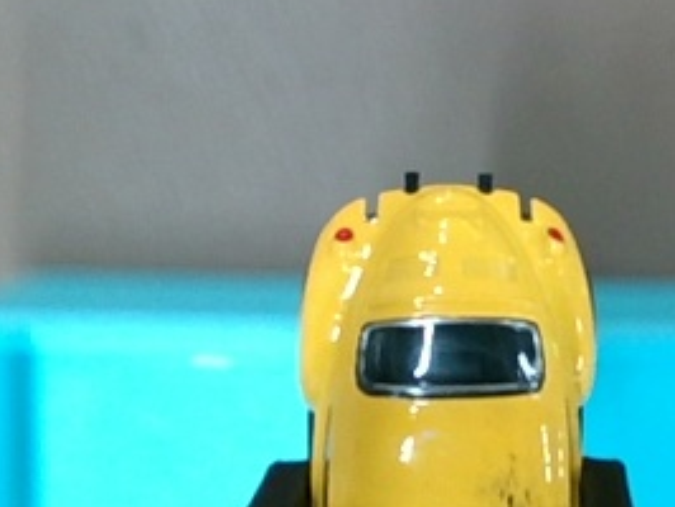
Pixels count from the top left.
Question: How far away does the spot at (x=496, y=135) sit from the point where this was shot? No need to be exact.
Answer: 35 cm

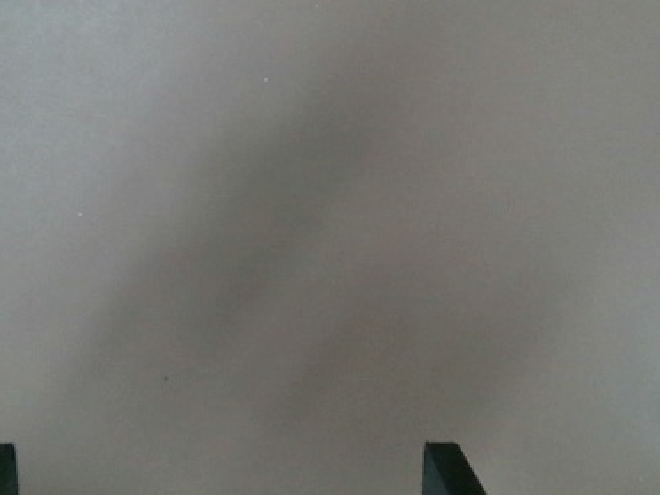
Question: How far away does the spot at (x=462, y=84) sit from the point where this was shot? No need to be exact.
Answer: 47 cm

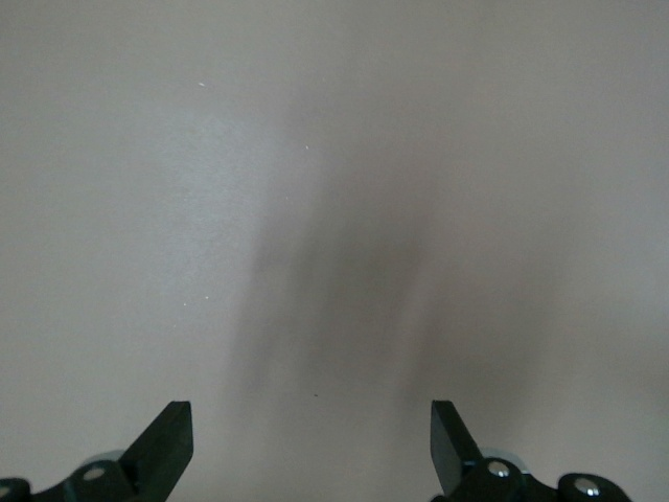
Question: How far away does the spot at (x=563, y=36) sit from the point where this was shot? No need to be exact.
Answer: 36 cm

